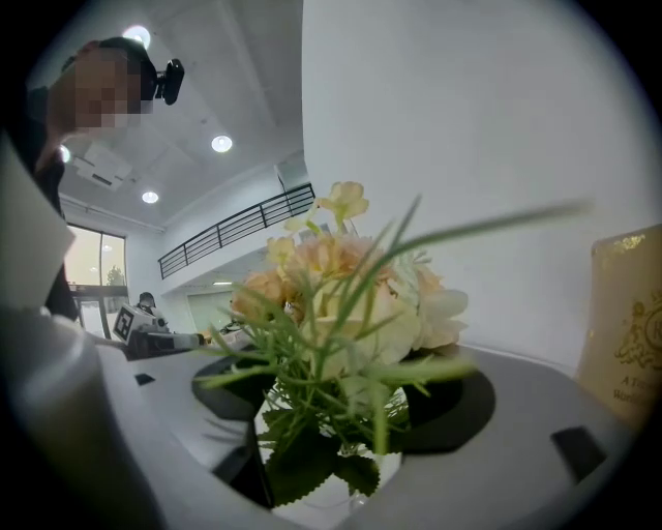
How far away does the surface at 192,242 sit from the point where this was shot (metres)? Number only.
4.10
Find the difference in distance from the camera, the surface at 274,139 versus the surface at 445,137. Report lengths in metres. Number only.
3.80
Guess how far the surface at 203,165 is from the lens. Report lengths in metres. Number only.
3.68
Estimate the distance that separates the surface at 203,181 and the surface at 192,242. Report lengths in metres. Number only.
2.06
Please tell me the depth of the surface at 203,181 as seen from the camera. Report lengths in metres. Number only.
4.00
